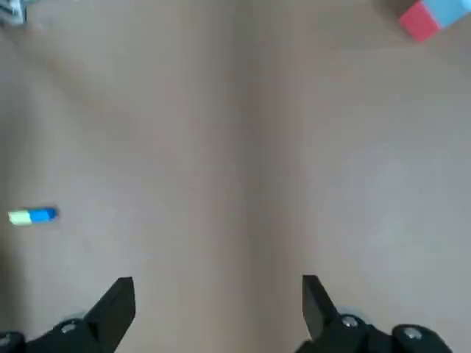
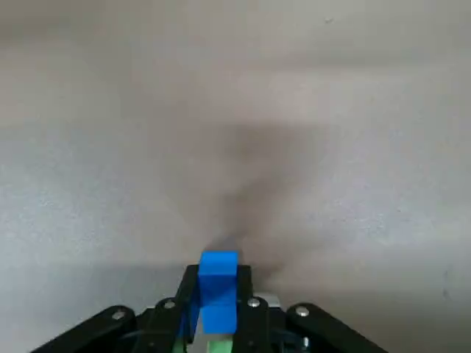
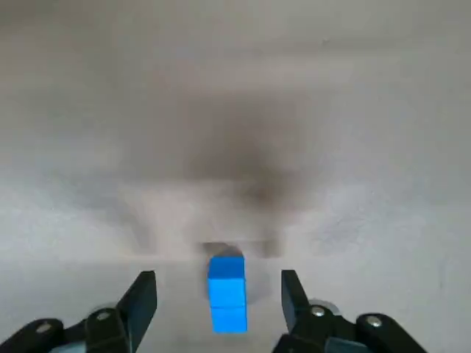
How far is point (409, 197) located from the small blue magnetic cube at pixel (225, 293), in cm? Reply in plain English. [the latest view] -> roughly 11.1 cm
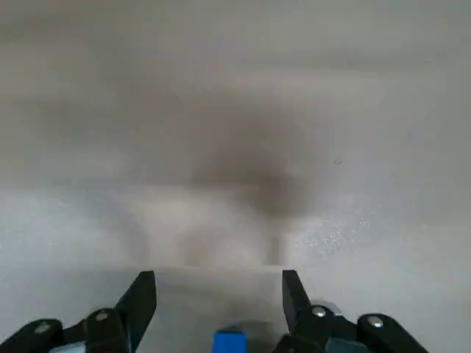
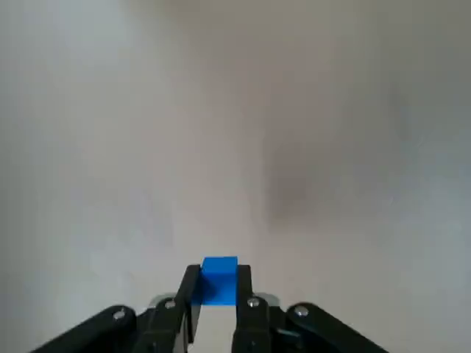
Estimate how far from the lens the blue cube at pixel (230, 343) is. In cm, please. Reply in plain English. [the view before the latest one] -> Somewhere near 16.6 cm.
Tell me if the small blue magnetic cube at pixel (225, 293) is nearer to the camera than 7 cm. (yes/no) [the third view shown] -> no
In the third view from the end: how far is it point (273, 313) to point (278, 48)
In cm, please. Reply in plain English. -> I'd say 15.3 cm.
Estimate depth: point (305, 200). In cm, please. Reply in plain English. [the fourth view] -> 15.4 cm or so.
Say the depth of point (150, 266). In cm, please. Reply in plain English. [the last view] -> It's roughly 24.9 cm from the lens.
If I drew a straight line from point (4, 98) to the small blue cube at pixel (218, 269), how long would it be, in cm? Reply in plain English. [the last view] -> The distance is about 26.8 cm.
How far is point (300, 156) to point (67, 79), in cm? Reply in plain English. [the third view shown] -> Straight line: 12.2 cm.
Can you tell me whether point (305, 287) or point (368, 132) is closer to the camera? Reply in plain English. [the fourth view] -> Point (368, 132) is nearer.
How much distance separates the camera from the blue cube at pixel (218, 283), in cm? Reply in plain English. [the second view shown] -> Approximately 13.2 cm.
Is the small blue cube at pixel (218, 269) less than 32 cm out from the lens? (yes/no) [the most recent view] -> yes
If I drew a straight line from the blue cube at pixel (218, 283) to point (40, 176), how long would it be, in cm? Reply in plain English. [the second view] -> I'd say 10.9 cm.
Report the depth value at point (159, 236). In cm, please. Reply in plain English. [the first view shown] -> It's roughly 58.6 cm from the lens.
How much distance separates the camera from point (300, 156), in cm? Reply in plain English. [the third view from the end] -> I'd estimate 14.7 cm.
